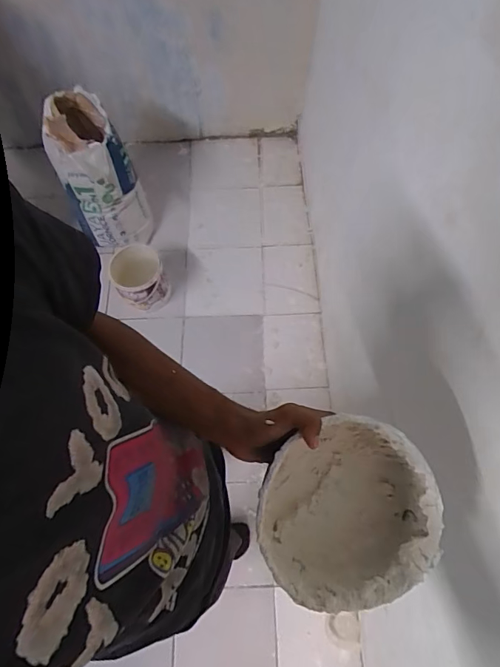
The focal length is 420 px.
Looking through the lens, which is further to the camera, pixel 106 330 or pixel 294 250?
pixel 294 250

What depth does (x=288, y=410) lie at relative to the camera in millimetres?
445

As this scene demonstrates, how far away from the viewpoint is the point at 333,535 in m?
0.484

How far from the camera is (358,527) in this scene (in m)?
0.484

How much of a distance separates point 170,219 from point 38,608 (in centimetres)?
142.3

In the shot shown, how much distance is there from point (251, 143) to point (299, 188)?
26.1cm

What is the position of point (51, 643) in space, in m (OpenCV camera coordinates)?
(-0.109, 0.170, 0.231)

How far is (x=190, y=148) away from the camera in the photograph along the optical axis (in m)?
1.684

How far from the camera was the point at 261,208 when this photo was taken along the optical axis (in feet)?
5.187

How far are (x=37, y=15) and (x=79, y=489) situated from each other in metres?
1.419

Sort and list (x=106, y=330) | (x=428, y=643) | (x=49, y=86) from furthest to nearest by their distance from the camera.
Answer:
1. (x=49, y=86)
2. (x=428, y=643)
3. (x=106, y=330)

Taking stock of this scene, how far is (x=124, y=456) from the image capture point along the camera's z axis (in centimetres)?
32.2

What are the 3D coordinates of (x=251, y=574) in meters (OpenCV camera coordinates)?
(0.003, 0.688, 1.206)

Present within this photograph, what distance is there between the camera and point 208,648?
3.778ft

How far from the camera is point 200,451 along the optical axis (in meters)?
0.486

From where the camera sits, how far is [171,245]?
1517 mm

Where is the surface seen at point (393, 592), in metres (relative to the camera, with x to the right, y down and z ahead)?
(0.142, 0.256, 0.416)

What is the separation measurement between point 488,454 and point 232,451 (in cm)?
29.9

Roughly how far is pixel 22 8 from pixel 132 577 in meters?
1.473

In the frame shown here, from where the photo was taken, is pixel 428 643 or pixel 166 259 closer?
pixel 428 643

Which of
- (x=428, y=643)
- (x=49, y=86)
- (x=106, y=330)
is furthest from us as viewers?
(x=49, y=86)

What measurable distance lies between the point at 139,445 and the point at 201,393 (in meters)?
0.129
